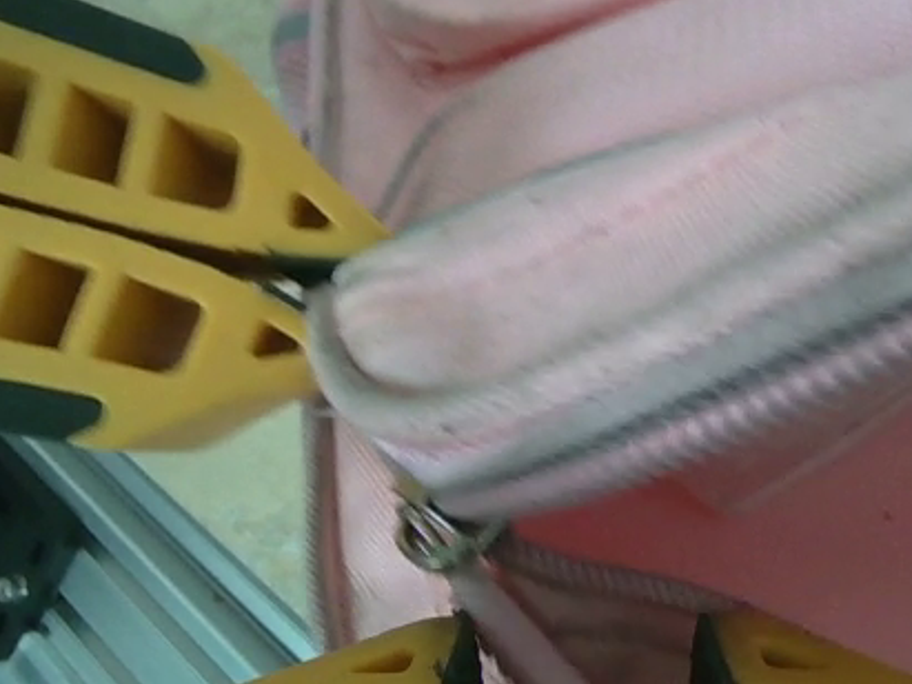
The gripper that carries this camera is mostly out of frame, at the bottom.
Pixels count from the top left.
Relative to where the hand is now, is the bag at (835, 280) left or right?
right
